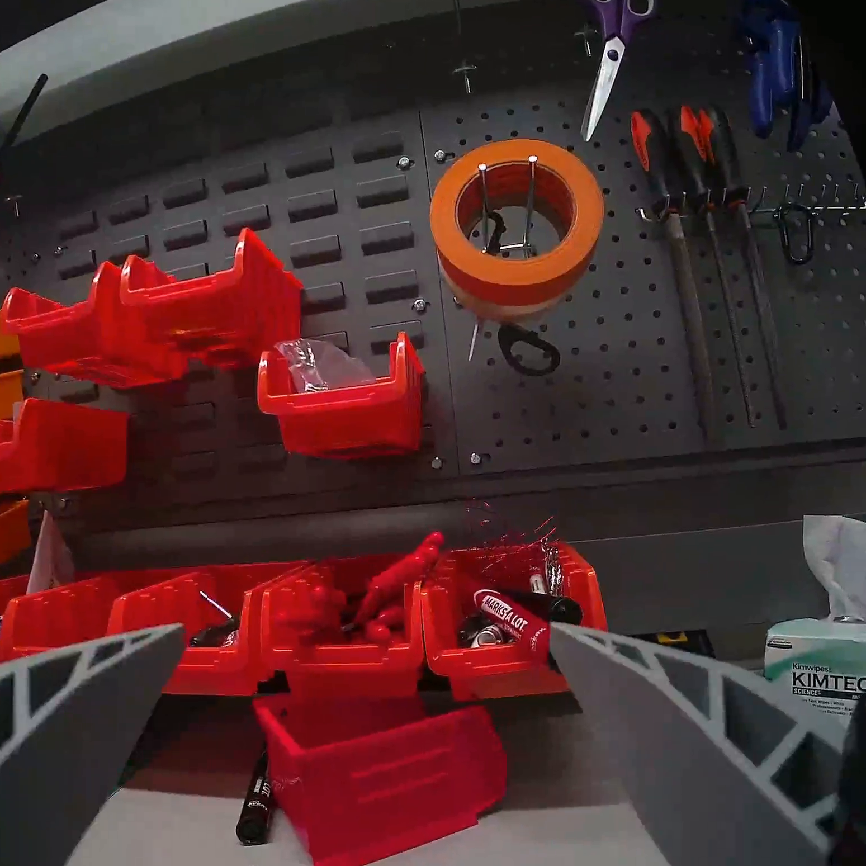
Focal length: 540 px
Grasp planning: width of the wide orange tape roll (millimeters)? about 116 mm
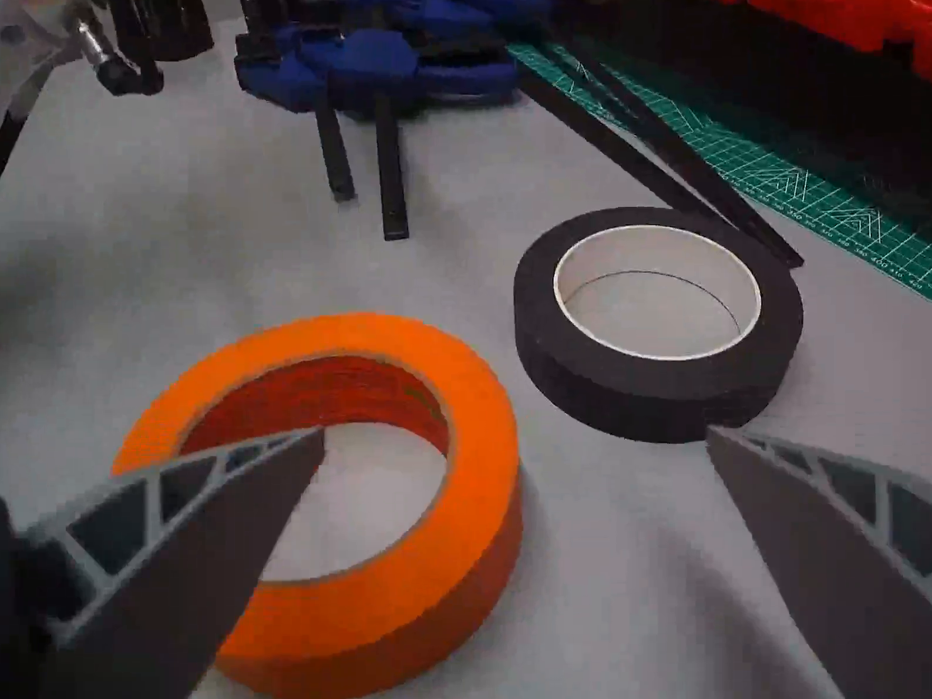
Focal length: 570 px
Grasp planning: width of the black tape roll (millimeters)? about 102 mm
